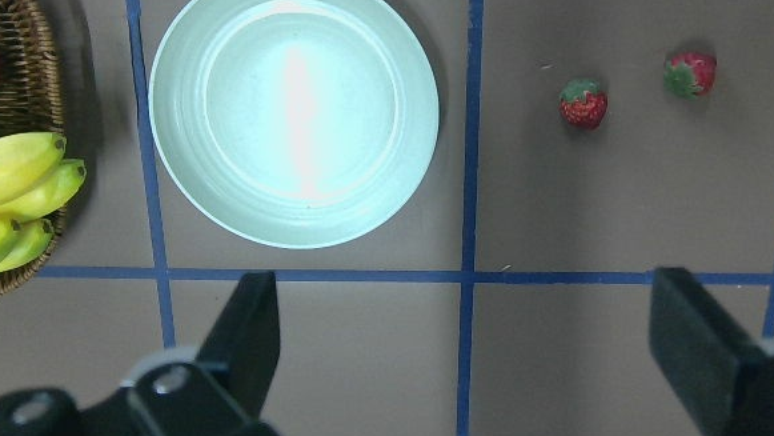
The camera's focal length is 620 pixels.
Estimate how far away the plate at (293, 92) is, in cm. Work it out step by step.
Real size ≈ 19.7 cm
Edges: (149, 107), (437, 107)
Size in pixels = 437 - 149 = 288 px
Depth = focal length × real size / size in pixels = 620 × 19.7 / 288 = 42.4 cm
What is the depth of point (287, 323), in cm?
49.7
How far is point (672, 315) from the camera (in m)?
0.132
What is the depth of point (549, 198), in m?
0.464
